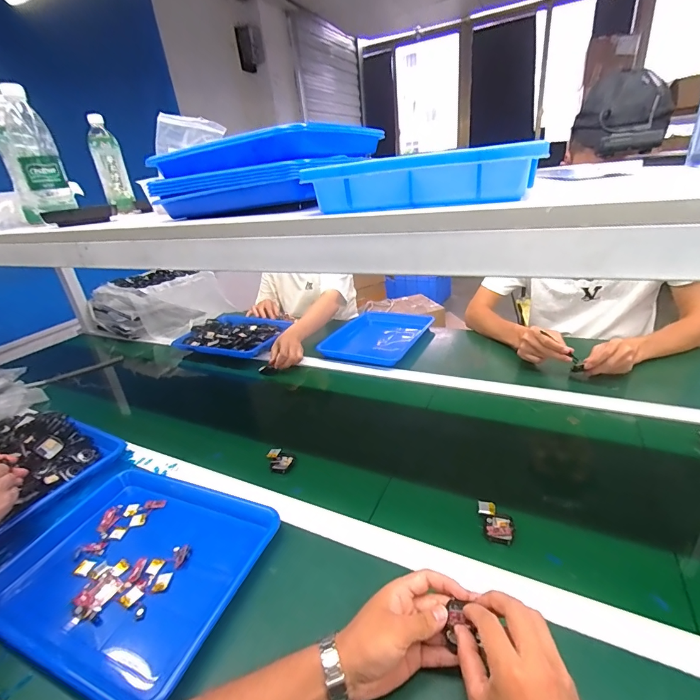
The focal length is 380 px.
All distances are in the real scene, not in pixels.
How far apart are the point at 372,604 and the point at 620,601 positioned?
0.275 m

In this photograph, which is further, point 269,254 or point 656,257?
point 269,254

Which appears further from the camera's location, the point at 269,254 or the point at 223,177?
the point at 223,177

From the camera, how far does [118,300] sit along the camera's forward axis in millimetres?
1283

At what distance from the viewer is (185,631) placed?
0.431m

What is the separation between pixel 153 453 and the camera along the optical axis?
2.325 ft

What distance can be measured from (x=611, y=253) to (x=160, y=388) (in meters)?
1.839

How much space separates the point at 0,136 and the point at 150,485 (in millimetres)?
646

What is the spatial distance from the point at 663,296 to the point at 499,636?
1.033 metres

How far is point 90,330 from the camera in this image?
135.1 cm

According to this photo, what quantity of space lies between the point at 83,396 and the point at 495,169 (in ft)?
3.725

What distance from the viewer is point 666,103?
684mm

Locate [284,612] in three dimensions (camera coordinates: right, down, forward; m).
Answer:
(-0.078, 0.310, 0.447)

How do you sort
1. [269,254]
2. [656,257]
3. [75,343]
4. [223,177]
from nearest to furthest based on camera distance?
[656,257] → [269,254] → [223,177] → [75,343]

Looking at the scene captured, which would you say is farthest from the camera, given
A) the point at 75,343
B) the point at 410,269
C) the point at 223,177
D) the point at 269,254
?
the point at 75,343

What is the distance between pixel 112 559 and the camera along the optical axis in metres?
0.516

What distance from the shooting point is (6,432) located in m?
0.722

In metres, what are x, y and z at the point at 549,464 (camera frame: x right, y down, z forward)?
(0.588, 0.337, 1.116)

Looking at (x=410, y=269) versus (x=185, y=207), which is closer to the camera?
(x=410, y=269)

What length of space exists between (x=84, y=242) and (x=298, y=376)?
1.877ft

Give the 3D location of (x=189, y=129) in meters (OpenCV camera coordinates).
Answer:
(-0.269, -0.369, 0.633)

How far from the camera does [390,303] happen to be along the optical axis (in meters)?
2.573

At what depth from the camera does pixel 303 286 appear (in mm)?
1366
